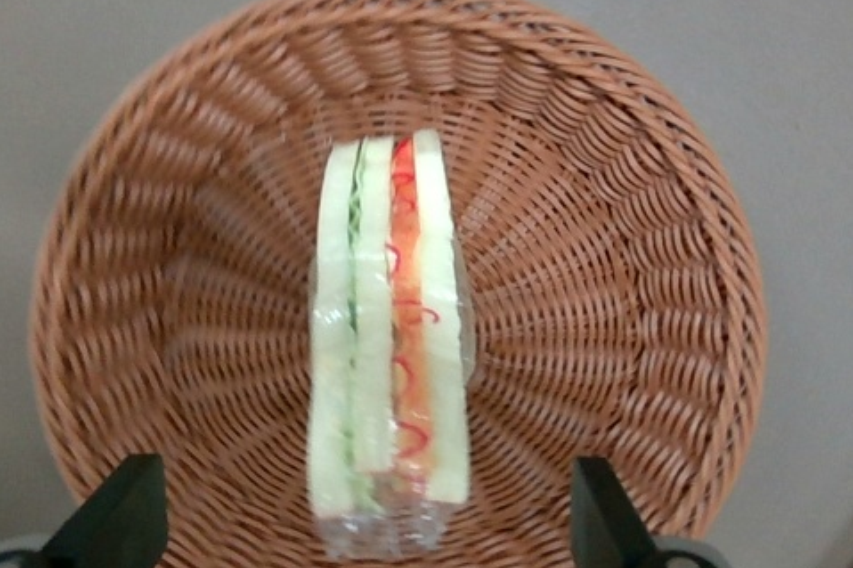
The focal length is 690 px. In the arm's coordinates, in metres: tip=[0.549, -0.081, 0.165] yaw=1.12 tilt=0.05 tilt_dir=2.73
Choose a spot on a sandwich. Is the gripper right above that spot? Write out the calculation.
Sandwich: at (390, 344)
Where the gripper would land: (385, 396)
Error right in the picture ~ 0.002 m
Error up in the picture ~ 0.013 m
Picture right, in the arm's axes = (cos(yaw), sin(yaw)) = (cos(1.12), sin(1.12)) = (0.436, 0.900)
Picture up, in the arm's axes = (-sin(yaw), cos(yaw)) = (-0.900, 0.436)
Move = error right * picture right + error up * picture up = 0.002 * (0.436, 0.900) + 0.013 * (-0.900, 0.436) = (-0.011, 0.007) m
Goal = tip + move = (0.549, -0.081) + (-0.011, 0.007) = (0.538, -0.074) m
Length of the move = sqrt((-0.011)**2 + 0.007**2) = 0.013 m
Lined up (within 0.02 m)? 0.013 < 0.02, so yes
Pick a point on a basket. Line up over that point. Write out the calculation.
Basket: at (187, 184)
Where the gripper would land: (385, 396)
Error right in the picture ~ -0.091 m
Error up in the picture ~ 0.064 m
Picture right, in the arm's axes = (cos(yaw), sin(yaw)) = (cos(1.12), sin(1.12)) = (0.436, 0.900)
Picture up, in the arm's axes = (-sin(yaw), cos(yaw)) = (-0.900, 0.436)
Move = error right * picture right + error up * picture up = -0.091 * (0.436, 0.900) + 0.064 * (-0.900, 0.436) = (-0.097, -0.054) m
Goal = tip + move = (0.549, -0.081) + (-0.097, -0.054) = (0.452, -0.135) m
Length of the move = sqrt((-0.097)**2 + (-0.054)**2) = 0.111 m
Already lined up (within 0.02 m)? 0.111 >= 0.02, so no
